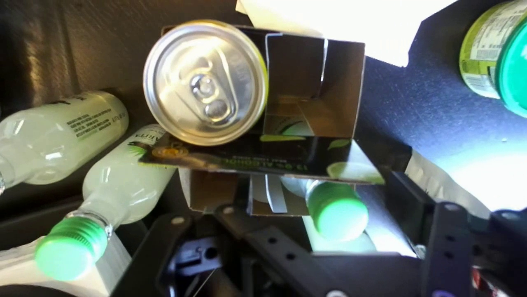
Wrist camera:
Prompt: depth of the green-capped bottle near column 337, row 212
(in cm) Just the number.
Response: 13.9

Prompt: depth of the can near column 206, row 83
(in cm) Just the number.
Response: 13.9

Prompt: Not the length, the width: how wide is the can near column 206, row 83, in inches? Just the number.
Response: 2.2

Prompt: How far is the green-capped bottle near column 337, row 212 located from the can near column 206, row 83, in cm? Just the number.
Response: 8.5

